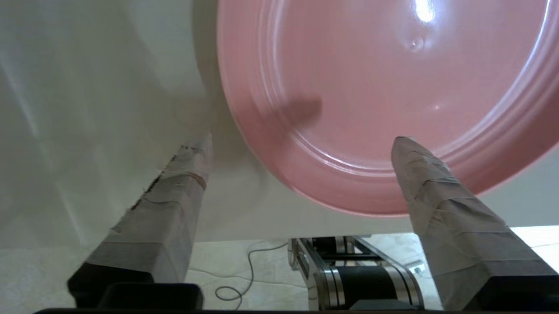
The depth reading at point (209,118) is 17 centimetres.
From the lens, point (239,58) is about 15 centimetres away.
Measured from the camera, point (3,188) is 18 centimetres away.
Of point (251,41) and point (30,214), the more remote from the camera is point (30,214).
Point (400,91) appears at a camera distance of 17 centimetres.
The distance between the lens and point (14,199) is 19 centimetres.
